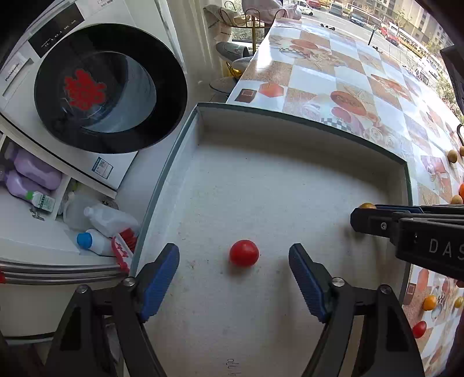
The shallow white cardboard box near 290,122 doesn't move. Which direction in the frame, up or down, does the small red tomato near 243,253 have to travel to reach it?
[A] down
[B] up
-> [B]
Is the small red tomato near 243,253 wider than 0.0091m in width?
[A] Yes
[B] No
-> [A]
